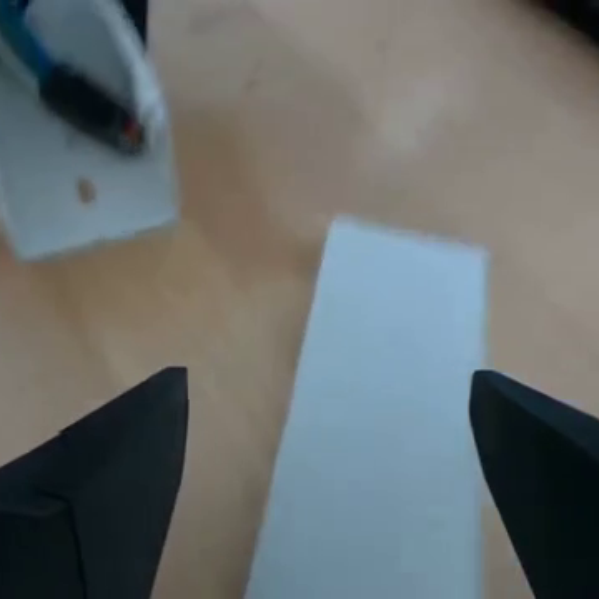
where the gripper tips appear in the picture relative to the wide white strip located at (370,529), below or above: above
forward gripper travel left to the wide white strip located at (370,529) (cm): 1.1
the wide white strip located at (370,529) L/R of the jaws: right
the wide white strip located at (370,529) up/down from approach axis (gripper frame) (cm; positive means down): +4.6
